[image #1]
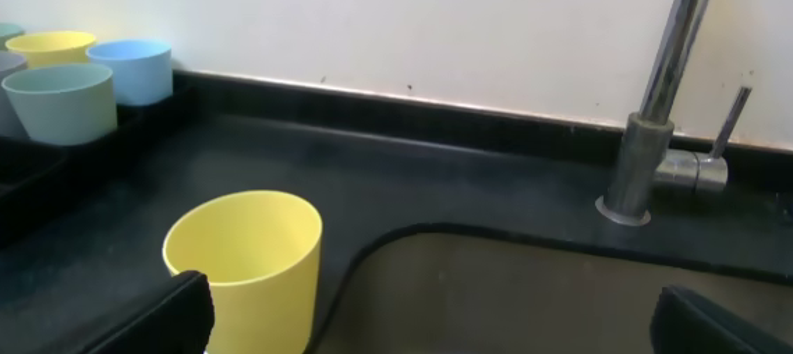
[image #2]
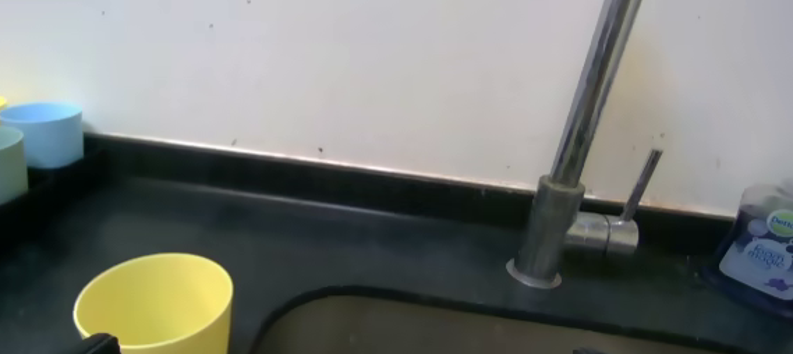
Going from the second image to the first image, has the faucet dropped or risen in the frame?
risen
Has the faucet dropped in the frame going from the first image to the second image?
yes
